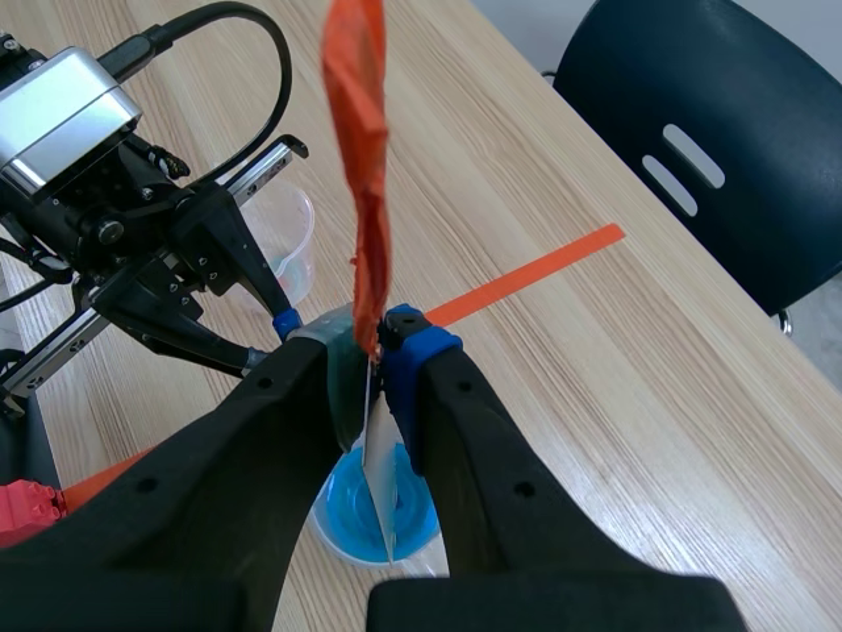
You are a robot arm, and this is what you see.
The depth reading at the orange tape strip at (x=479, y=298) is 47.3 cm.
